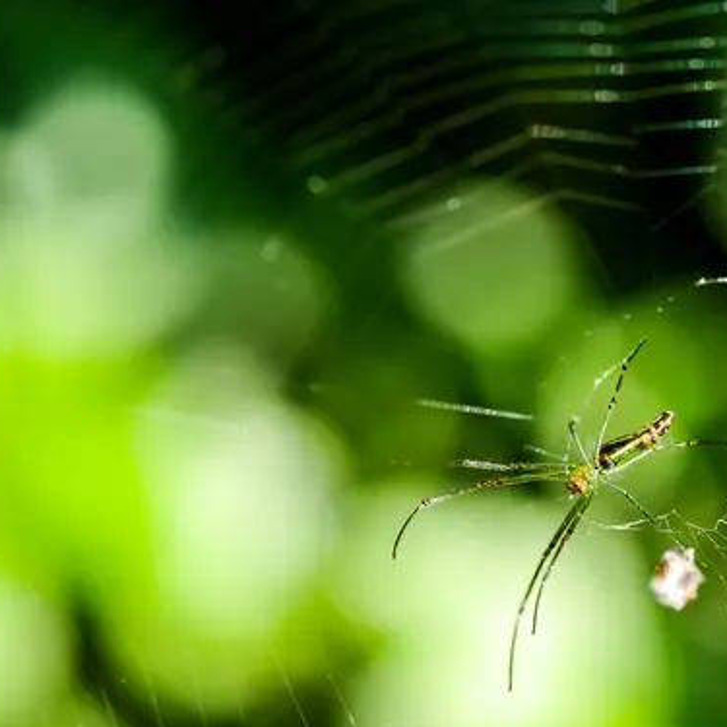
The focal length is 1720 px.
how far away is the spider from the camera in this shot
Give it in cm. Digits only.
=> 30.5
